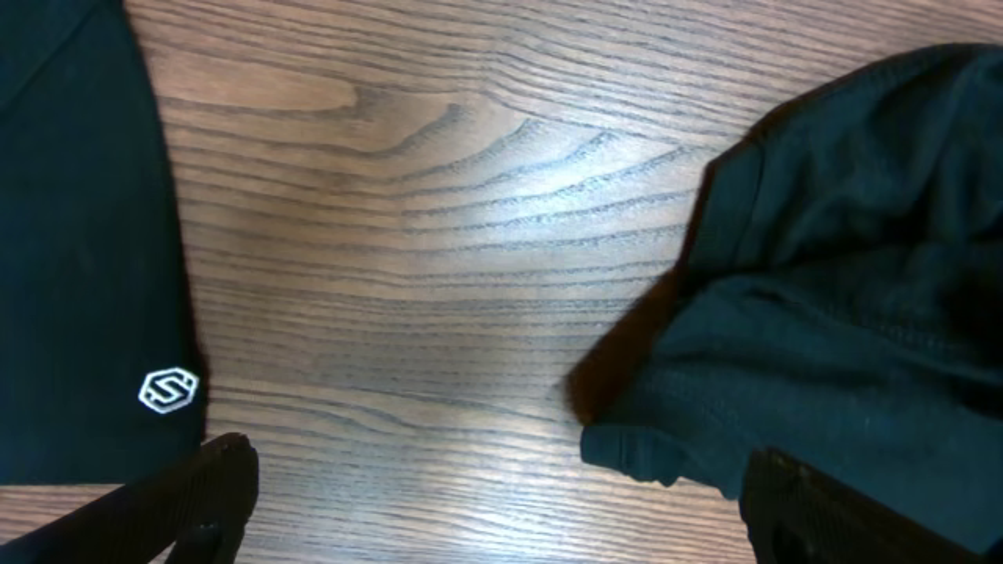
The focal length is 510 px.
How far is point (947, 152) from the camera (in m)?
0.199
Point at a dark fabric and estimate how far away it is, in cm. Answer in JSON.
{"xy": [823, 359], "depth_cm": 21.5}
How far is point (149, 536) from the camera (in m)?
0.068
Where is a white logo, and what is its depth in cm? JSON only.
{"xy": [168, 390], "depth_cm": 19.3}
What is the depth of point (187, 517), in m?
0.075
